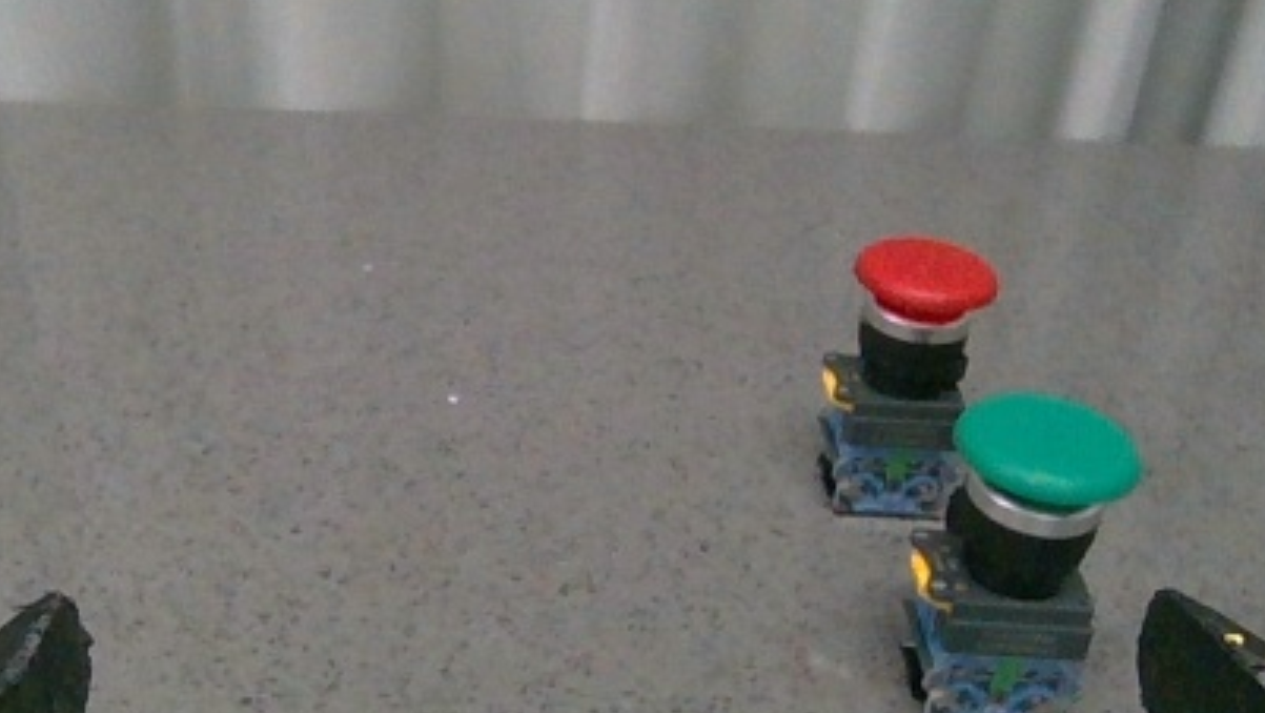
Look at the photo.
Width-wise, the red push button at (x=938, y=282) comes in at 37 mm.
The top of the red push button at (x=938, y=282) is 78 mm above the table.
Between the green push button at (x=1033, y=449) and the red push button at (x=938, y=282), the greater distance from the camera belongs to the red push button.
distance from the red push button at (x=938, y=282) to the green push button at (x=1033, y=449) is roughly 84 mm
